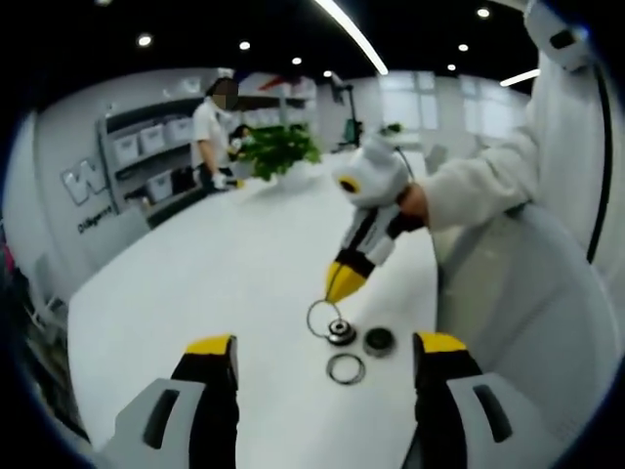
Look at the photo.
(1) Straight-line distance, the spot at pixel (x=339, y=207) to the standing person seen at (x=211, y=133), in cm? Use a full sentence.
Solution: Between the spot at pixel (x=339, y=207) and the standing person seen at (x=211, y=133), the distance is 110.2 centimeters.
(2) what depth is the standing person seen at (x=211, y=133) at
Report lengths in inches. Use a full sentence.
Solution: In this image, the depth of the standing person seen at (x=211, y=133) is roughly 44.3 inches.
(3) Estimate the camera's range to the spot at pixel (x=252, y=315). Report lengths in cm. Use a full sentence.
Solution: Along the camera's viewing axis, the spot at pixel (x=252, y=315) is 32.3 centimeters out.
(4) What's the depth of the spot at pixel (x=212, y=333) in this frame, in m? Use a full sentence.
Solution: The range from the camera to the spot at pixel (x=212, y=333) is 0.290 meters.
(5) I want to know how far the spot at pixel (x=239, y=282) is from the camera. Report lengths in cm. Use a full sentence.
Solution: From where the picture was taken, the spot at pixel (x=239, y=282) is about 40.1 centimeters away.
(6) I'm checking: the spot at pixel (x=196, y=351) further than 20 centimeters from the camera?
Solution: no
